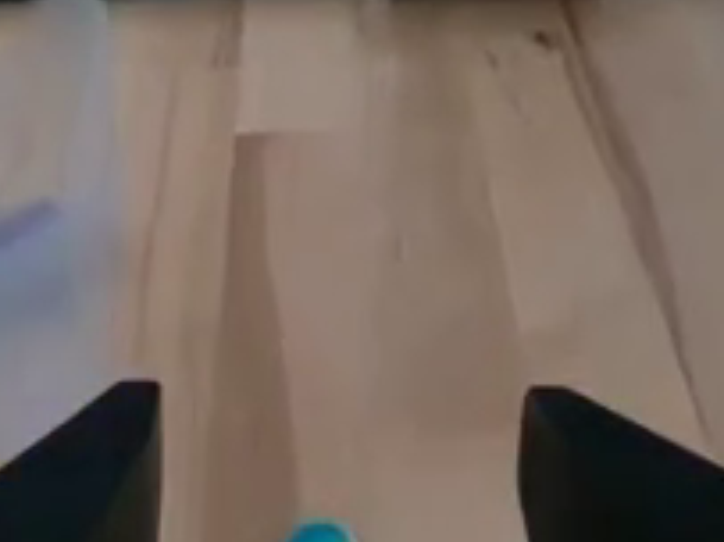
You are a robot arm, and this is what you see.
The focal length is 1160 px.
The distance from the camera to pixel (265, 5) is 52.0 centimeters.
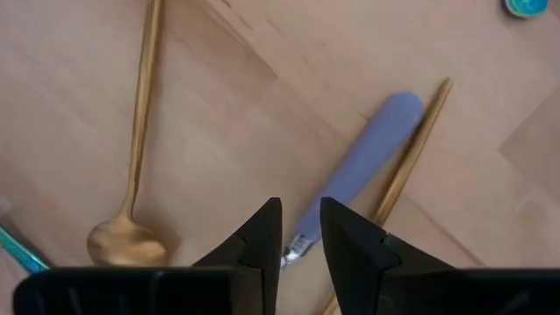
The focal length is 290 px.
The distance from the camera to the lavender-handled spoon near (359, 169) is 13.6 centimeters.
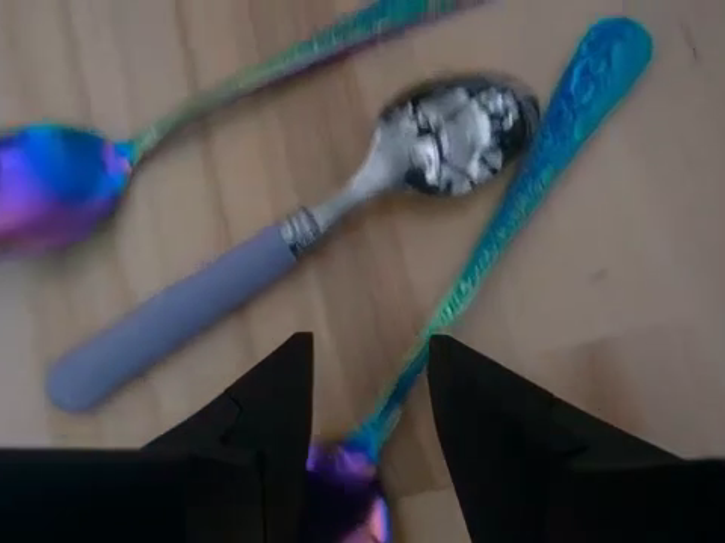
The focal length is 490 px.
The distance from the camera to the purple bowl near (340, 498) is 12.4 centimeters.
